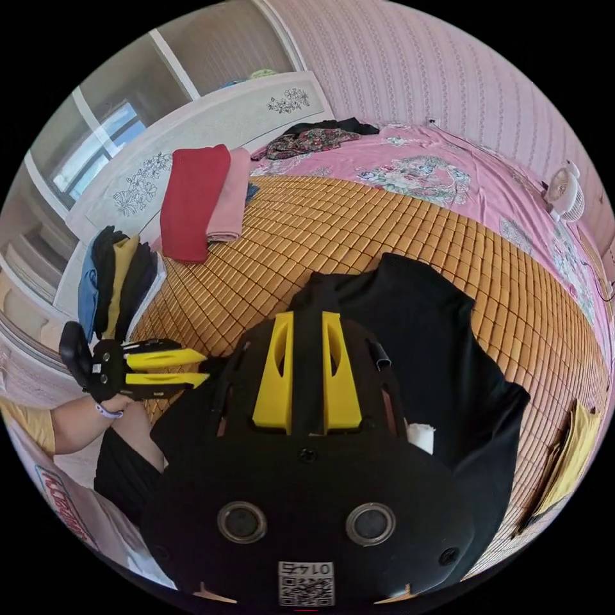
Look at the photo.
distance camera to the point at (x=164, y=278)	450 millimetres.
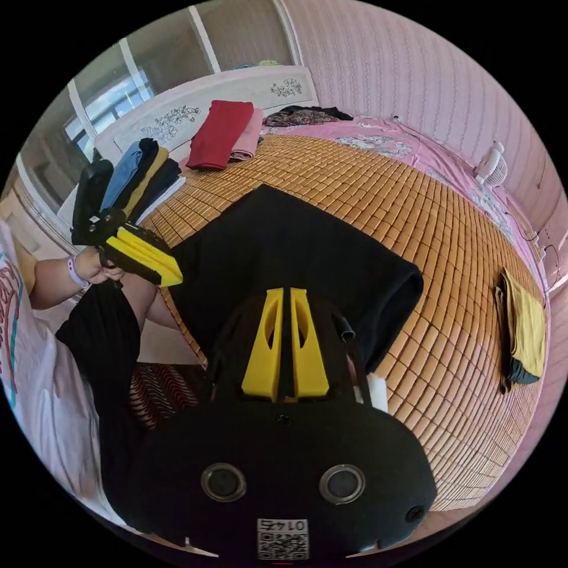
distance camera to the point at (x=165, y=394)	275 millimetres.
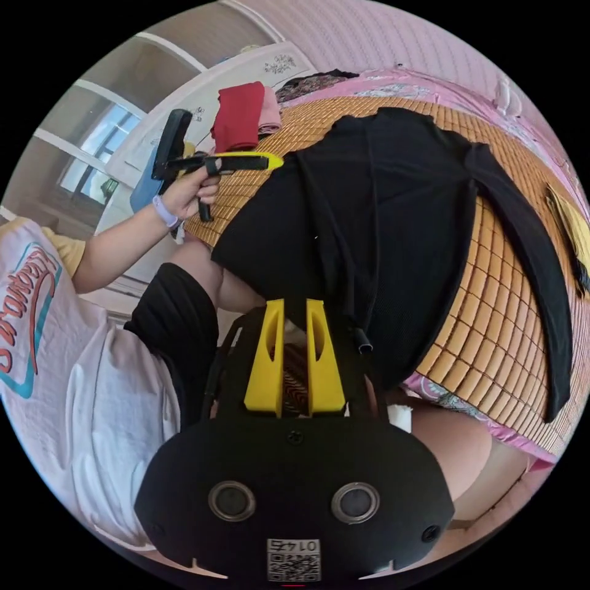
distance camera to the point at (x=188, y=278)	338 millimetres.
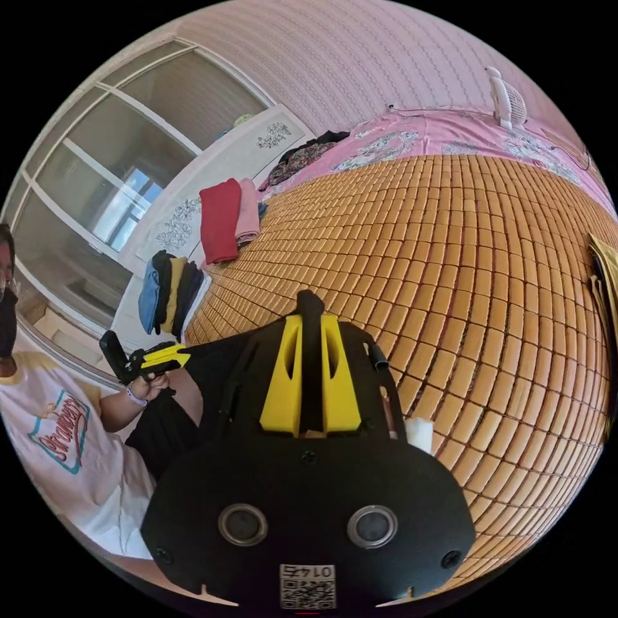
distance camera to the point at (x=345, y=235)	330 millimetres.
